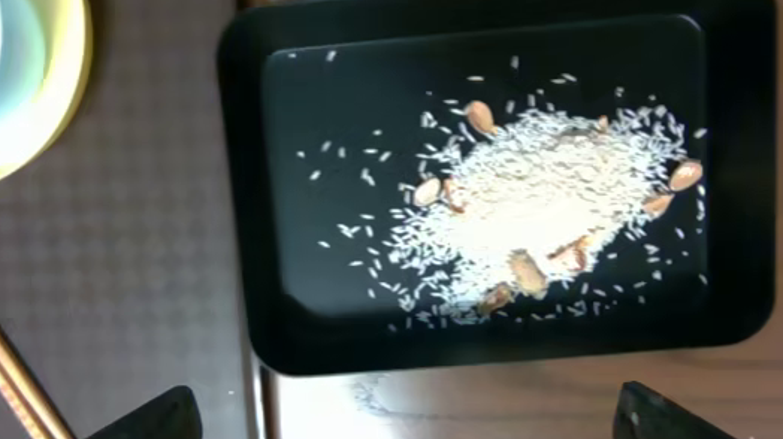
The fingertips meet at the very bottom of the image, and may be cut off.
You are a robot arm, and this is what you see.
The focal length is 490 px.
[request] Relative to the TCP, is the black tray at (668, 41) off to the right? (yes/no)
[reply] Yes
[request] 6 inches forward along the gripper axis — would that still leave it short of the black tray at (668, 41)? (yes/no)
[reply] Yes
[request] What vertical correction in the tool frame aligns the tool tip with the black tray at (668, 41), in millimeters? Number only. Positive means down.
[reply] -66
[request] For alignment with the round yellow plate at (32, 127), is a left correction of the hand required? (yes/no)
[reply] Yes
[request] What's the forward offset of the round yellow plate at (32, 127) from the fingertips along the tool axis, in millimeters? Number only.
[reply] 200
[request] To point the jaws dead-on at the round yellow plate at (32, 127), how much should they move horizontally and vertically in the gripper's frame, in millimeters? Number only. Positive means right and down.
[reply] -207, -22
